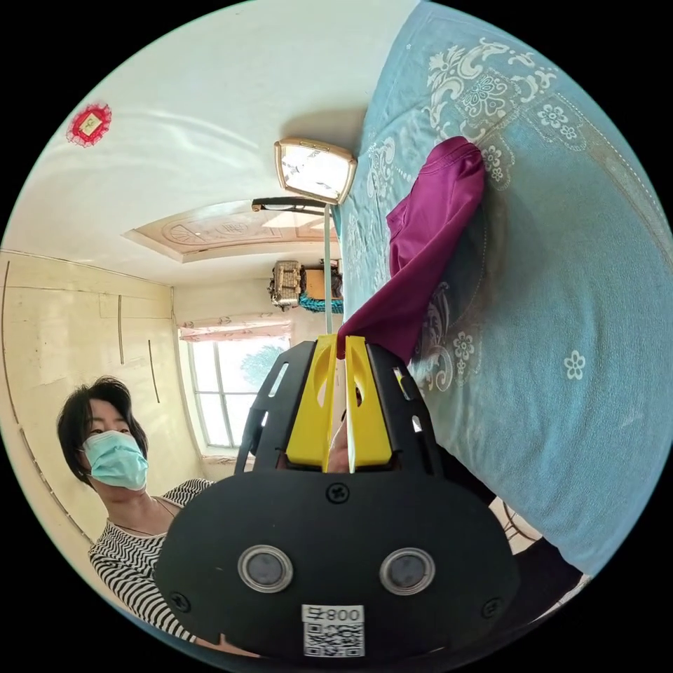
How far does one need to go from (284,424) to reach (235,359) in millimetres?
3709

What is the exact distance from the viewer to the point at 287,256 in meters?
2.099

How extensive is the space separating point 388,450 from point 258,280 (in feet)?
10.696

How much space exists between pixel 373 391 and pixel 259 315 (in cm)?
315.9

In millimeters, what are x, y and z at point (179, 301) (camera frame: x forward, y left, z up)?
(2733, 2832, 677)

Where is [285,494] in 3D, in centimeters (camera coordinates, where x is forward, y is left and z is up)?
(4.3, 1.5, -4.2)

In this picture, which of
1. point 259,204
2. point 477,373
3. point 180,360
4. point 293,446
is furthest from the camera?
point 180,360

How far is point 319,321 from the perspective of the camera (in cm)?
314.2

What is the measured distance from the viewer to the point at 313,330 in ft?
10.340

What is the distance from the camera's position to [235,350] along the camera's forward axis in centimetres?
322.4

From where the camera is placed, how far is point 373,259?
1.887 feet

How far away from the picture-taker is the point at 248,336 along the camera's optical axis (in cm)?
294.3

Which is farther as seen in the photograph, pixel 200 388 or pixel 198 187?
pixel 200 388

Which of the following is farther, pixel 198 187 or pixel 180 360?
pixel 180 360

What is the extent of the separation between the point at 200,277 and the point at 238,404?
240.6 centimetres

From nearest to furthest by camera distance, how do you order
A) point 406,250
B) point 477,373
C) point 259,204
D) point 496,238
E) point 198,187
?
point 496,238 < point 477,373 < point 406,250 < point 198,187 < point 259,204

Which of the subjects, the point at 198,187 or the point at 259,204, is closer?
the point at 198,187

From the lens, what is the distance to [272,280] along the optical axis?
2447 millimetres

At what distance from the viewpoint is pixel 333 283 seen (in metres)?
2.383

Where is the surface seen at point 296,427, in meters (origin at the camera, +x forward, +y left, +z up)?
(0.068, 0.016, -0.032)

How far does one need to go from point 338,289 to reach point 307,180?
1.641m

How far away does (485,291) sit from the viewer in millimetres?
186

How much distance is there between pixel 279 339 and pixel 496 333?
10.667 ft
